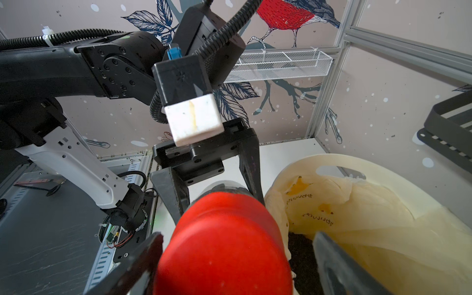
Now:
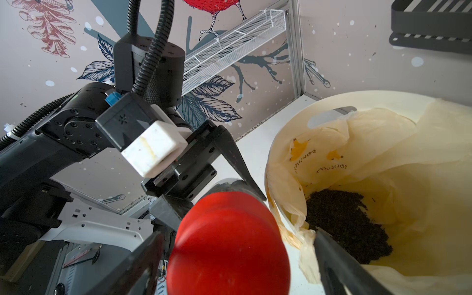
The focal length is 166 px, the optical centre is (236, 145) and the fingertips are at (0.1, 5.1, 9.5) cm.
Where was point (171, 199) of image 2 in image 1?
[174, 175]
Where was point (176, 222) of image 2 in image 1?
[173, 201]
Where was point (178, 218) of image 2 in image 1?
[175, 198]
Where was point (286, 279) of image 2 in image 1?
out of view
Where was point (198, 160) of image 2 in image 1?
[217, 151]
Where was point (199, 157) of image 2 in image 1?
[219, 148]
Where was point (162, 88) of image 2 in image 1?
[213, 68]
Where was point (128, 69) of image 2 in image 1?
[190, 36]
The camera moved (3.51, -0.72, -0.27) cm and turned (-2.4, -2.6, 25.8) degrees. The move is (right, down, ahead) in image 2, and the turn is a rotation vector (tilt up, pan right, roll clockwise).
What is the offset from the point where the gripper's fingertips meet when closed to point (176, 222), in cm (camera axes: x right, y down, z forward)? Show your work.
Same point in image 1: (173, 201)
Lens distortion: small
With the camera's turn undone = (173, 201) rotated by (2.4, 2.6, -25.8) degrees = (210, 212)
Disparity in x = 210 − 176 = 34 px
Pixels from centre = 210 − 236 = -26 px
Depth = (focal length × move right − pixels from centre × move ahead) ÷ disparity = (166 × 3.51 − (-26) × (-0.27)) ÷ 34 = (582.66 − 7.02) ÷ 34 = 575.64 ÷ 34 = 16.9 cm
Right of the camera ≈ -6.1 cm
Down from the camera ≈ 7.3 cm
From the fingertips = (right, down, depth) − fingertips = (-6.1, 7.3, 16.9) − (0.1, 5.1, 9.5) = (-6.2, 2.2, 7.4) cm
Would the fingertips close on that exact spot? no
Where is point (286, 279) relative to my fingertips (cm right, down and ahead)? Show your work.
Same point in image 1: out of view, so can't triangulate
Depth ≈ 8.0 cm
Right of the camera ≈ 2.4 cm
Down from the camera ≈ 6.0 cm
From the fingertips = (right, down, depth) − fingertips = (2.4, 6.0, 8.0) − (0.1, 5.1, 9.5) = (2.3, 0.9, -1.5) cm
Would the fingertips close on that exact spot? maybe
